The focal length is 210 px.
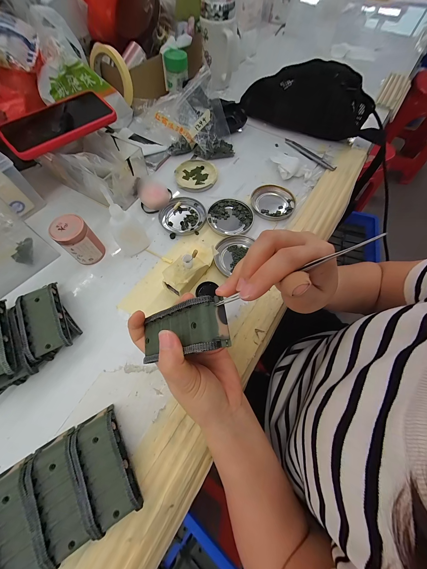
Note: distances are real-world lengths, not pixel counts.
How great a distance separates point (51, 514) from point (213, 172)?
1.673 ft

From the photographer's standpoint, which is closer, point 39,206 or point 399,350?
point 399,350

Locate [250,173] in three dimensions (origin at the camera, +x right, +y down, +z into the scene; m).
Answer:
(0.075, -0.222, 0.418)

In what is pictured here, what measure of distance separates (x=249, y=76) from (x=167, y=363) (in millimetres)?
782

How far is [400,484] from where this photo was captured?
137mm

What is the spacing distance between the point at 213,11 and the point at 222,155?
0.313 metres

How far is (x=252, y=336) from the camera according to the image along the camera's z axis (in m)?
0.283

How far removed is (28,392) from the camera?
0.254 metres

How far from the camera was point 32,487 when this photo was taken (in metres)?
0.204

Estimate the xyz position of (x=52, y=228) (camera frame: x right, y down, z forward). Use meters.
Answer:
(-0.210, -0.073, 0.273)

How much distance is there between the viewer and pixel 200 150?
0.416 metres

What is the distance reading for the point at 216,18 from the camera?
0.448m

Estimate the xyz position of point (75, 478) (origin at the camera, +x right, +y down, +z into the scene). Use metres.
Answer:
(-0.134, 0.189, 0.203)

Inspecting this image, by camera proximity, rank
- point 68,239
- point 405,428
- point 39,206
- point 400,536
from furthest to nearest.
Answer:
1. point 39,206
2. point 68,239
3. point 405,428
4. point 400,536

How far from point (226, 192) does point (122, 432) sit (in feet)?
1.302

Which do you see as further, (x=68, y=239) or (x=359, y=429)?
(x=68, y=239)

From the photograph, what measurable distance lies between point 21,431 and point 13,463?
2.8 centimetres

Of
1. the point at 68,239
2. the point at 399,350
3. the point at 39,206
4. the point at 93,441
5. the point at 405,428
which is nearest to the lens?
the point at 405,428

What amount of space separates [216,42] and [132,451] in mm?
763

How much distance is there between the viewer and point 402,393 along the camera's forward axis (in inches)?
6.89

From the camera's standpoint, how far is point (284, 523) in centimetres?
21.7

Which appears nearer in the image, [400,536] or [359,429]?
[400,536]

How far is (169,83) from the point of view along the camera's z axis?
0.488 metres
